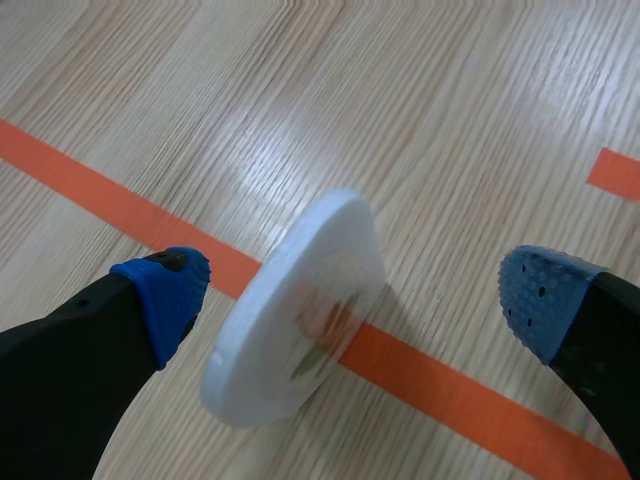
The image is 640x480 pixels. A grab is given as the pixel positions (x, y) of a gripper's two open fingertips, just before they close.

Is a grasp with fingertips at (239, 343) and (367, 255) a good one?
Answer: No

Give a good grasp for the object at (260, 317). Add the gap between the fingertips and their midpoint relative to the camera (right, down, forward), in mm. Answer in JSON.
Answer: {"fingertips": [[203, 441], [396, 203]], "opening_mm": 89, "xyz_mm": [-6, 21, 115]}

